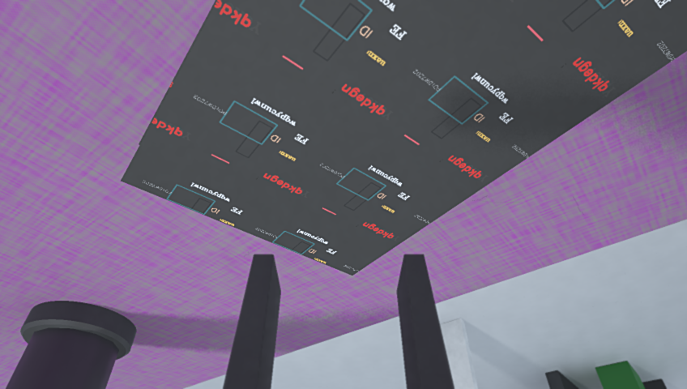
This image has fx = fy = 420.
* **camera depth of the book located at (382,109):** 7 inches.
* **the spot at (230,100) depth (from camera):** 7 inches.
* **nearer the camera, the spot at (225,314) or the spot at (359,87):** The spot at (359,87).
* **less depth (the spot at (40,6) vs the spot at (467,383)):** The spot at (40,6).
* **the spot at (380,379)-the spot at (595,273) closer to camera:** The spot at (595,273).
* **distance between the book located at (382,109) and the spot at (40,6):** 6 inches.
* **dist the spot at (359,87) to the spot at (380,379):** 109 inches.
